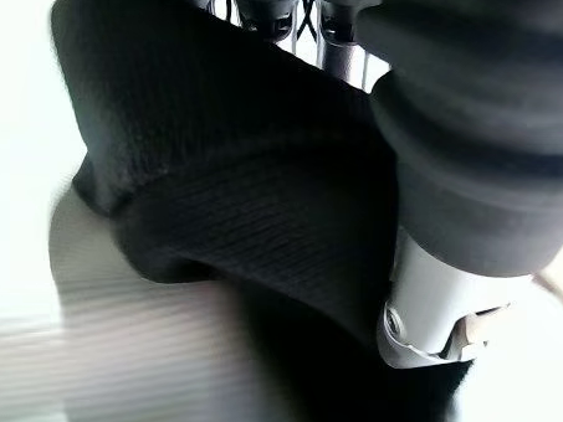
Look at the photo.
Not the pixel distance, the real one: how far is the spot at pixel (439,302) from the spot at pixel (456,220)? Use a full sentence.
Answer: The segment joining the spot at pixel (439,302) and the spot at pixel (456,220) has a length of 0.016m.
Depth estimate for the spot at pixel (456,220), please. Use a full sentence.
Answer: Seen from the camera, the spot at pixel (456,220) lies at a depth of 0.060m.
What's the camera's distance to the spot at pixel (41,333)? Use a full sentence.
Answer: The image puts the spot at pixel (41,333) at a depth of 0.117m.
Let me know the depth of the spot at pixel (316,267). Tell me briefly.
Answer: The depth of the spot at pixel (316,267) is 0.076m.
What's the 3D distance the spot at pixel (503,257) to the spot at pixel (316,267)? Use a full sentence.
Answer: The vector from the spot at pixel (503,257) to the spot at pixel (316,267) has a length of 0.033m.
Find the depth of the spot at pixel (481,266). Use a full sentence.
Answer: Looking through the camera, the spot at pixel (481,266) is about 0.063m away.
